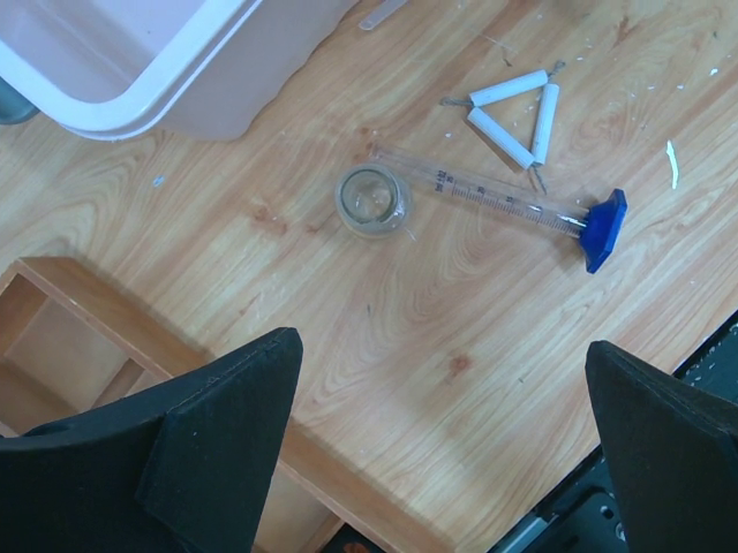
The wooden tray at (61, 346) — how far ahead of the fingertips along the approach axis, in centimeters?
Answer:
around 10.0 centimeters
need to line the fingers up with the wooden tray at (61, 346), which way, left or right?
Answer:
left
